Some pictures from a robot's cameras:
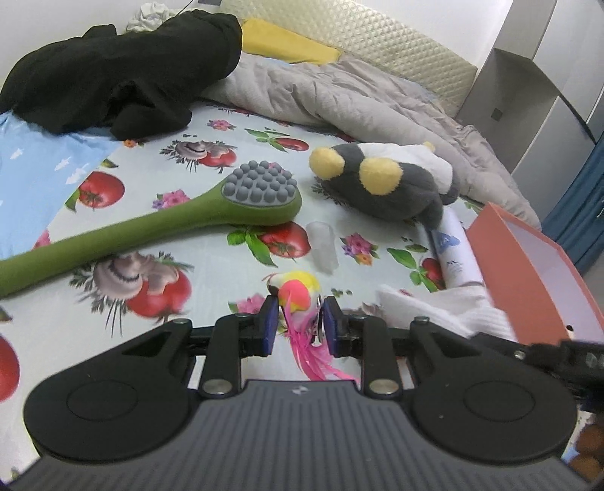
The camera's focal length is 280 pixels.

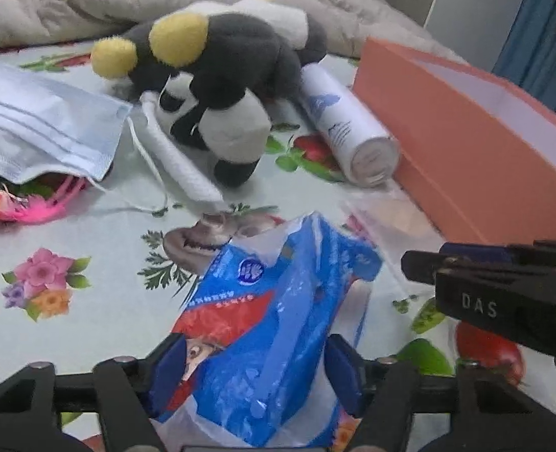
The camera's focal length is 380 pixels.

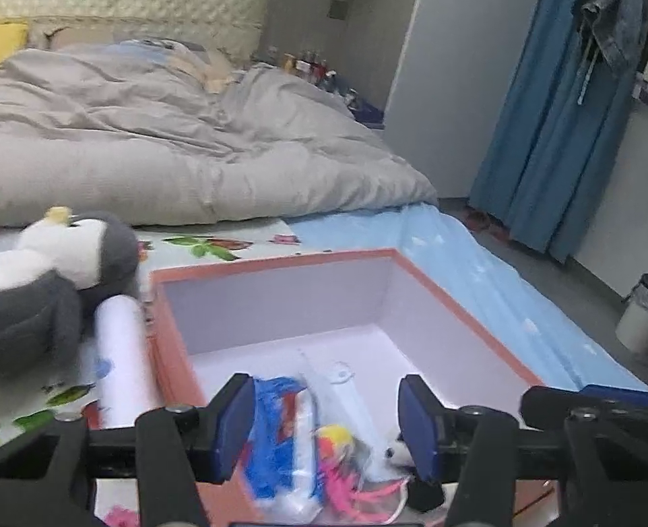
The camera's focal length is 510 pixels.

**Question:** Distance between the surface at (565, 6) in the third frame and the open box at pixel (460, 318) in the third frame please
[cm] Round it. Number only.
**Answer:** 214

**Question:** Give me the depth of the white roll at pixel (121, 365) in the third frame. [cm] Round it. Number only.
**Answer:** 45

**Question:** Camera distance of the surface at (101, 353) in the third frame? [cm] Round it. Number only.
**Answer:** 47

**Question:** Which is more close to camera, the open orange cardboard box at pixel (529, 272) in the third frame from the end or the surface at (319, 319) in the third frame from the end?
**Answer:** surface at (319, 319) in the third frame from the end

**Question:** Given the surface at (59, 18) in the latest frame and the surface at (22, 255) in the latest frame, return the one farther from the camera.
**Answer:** surface at (59, 18) in the latest frame

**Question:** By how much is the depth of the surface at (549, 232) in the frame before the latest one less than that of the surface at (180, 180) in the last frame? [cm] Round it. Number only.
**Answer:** 53

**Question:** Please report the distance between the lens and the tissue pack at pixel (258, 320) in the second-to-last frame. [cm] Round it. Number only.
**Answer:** 14

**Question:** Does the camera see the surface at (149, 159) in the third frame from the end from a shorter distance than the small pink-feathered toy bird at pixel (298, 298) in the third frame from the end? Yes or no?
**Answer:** No.

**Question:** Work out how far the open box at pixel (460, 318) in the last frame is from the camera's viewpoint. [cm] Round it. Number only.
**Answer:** 54

